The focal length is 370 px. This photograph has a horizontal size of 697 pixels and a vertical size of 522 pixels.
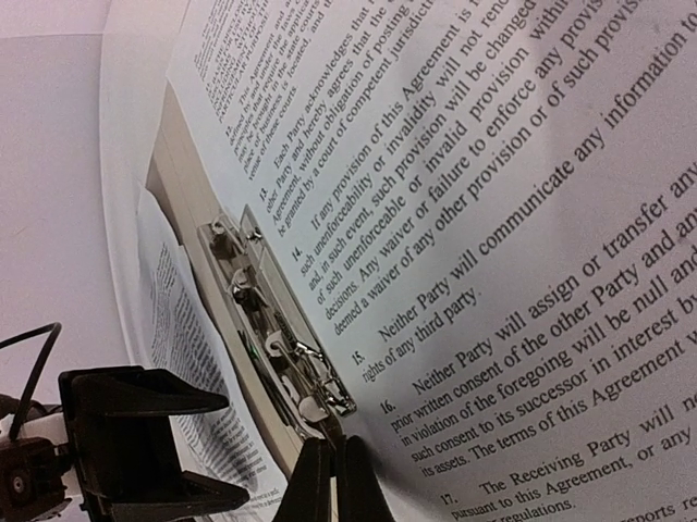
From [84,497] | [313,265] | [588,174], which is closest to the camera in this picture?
[588,174]

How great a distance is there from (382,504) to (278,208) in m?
0.07

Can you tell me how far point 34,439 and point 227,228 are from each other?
0.18 meters

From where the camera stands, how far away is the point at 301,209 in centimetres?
8.1

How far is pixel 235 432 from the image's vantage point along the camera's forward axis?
0.537 feet

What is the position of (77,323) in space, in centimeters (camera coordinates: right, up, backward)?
(-45.2, -11.5, -54.5)

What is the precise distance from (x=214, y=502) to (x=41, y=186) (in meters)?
0.61

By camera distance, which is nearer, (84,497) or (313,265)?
(313,265)

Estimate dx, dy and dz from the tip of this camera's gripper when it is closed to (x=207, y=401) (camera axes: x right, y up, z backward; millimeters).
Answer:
(-63, -19, -76)

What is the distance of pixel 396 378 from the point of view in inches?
2.75

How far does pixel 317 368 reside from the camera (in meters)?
0.09

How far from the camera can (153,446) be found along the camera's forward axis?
0.645 feet

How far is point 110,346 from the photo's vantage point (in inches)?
22.84

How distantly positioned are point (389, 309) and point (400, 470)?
0.142ft

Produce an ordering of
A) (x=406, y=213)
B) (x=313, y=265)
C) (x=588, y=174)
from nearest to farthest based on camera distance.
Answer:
(x=588, y=174)
(x=406, y=213)
(x=313, y=265)

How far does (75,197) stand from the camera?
54.0cm

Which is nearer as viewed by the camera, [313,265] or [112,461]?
[313,265]

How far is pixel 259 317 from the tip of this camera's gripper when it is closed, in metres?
0.04

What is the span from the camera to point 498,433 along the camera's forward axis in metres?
0.05

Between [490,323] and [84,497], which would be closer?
[490,323]

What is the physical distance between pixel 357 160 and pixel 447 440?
54mm

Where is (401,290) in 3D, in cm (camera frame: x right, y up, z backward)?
(1.1, -0.6, -6.4)

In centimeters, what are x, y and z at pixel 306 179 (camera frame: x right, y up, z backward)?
(-0.6, 1.6, -7.8)

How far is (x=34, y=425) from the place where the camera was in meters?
0.16

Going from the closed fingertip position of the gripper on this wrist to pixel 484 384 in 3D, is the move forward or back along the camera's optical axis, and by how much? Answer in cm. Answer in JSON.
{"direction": "back", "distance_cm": 3.9}

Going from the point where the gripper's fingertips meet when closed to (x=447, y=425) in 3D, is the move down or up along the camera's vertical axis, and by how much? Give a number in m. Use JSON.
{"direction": "up", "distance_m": 0.021}

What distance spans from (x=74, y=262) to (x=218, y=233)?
594mm
